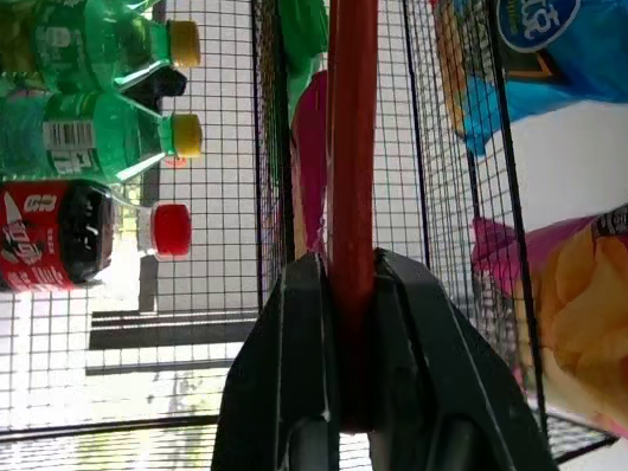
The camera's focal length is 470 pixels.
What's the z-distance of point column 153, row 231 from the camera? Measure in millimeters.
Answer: approx. 255 millimeters
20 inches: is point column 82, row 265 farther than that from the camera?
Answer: no
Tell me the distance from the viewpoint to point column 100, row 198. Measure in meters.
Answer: approx. 0.242 meters
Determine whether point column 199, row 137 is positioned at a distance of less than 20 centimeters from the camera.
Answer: no
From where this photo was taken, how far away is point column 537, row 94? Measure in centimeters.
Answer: approx. 27.6 centimeters
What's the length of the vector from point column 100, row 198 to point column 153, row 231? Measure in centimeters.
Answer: approx. 3.3 centimeters
